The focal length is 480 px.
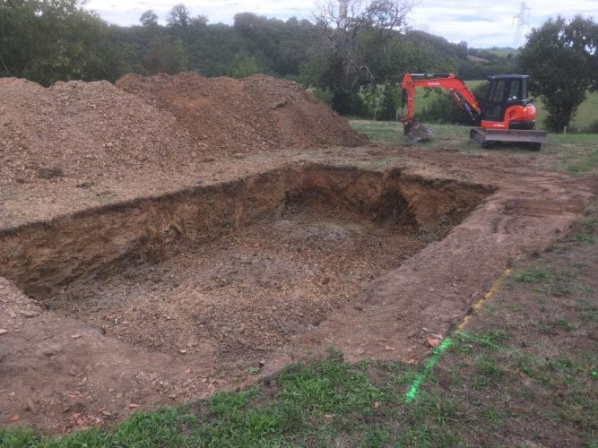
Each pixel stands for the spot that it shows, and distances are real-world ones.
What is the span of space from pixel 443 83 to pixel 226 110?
5.98 metres

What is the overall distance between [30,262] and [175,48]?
80.8 feet

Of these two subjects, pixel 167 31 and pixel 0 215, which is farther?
pixel 167 31

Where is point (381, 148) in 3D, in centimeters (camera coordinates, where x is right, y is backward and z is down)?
(214, -1244, -196)

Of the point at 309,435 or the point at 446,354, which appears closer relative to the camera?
the point at 309,435

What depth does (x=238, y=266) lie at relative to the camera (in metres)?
8.00

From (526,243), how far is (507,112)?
23.5 feet

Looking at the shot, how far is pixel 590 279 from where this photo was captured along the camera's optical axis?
17.9 ft

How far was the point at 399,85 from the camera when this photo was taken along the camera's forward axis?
2583 centimetres

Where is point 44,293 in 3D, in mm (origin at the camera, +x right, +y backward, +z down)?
(-3644, -6853, 994)

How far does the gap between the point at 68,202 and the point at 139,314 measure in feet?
8.12

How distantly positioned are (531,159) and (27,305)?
10748 millimetres

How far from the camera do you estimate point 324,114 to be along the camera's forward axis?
1350 cm

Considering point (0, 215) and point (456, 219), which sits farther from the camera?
point (456, 219)

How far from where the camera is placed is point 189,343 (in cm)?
552

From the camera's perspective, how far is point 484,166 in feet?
34.8

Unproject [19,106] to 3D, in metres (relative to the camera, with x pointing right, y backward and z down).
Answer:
(-5.50, -9.41, -2.32)

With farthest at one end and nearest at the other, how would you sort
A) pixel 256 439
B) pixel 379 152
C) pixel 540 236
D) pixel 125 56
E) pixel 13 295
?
pixel 125 56
pixel 379 152
pixel 540 236
pixel 13 295
pixel 256 439

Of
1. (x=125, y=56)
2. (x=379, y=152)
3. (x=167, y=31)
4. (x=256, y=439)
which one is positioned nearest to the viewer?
(x=256, y=439)

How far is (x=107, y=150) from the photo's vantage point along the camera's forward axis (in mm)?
9458

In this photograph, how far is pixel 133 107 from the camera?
10.8m

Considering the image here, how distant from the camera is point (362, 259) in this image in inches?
335

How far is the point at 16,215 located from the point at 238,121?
6.28 meters
